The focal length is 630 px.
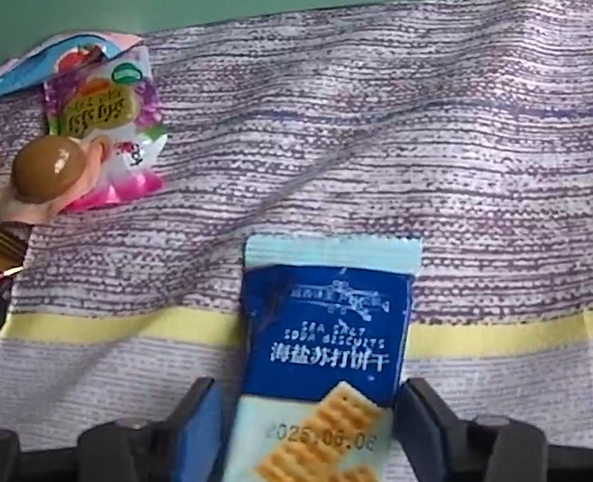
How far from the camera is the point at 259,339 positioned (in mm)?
149

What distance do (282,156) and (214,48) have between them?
7.3 centimetres

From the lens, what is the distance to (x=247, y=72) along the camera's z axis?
250 mm

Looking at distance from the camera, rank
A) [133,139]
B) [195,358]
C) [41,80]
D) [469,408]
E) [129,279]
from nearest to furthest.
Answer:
[469,408] < [195,358] < [129,279] < [133,139] < [41,80]

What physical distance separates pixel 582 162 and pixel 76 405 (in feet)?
0.608

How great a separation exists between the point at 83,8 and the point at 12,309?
14.1 cm

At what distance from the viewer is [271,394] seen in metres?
0.142

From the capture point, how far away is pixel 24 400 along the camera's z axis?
18.5 centimetres

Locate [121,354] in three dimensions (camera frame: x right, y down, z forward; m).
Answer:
(-0.055, 0.036, 0.189)

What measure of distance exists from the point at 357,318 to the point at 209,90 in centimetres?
13.6

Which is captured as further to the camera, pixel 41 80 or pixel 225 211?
pixel 41 80

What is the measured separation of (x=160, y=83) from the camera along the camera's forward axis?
253 mm

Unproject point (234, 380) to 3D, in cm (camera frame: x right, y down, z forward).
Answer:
(-1.8, 4.0, 17.7)

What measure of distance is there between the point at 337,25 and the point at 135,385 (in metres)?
0.169

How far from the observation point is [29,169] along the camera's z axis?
0.214 m

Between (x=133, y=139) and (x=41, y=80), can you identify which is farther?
(x=41, y=80)

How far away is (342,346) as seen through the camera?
0.479ft

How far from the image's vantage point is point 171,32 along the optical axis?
0.273 meters

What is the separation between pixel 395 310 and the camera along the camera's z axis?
153 mm

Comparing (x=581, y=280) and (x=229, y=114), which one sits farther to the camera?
(x=229, y=114)

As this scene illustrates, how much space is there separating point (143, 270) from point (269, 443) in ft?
0.299

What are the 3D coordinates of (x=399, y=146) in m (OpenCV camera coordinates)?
(0.035, -0.032, 0.209)

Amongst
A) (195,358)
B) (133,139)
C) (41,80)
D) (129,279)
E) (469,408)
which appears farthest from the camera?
(41,80)
